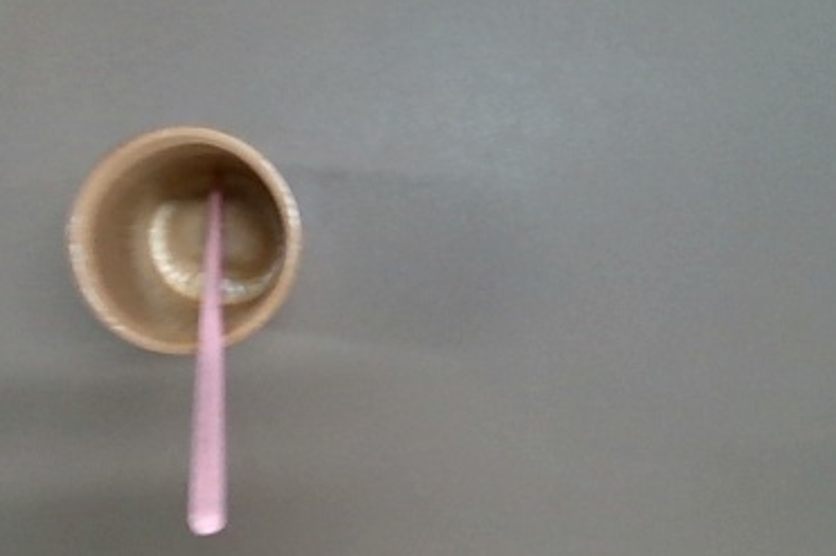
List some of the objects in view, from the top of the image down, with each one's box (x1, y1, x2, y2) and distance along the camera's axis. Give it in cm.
beige cup: [68, 128, 302, 353]; 41.3 cm
pink spoon: [187, 187, 228, 536]; 24.2 cm

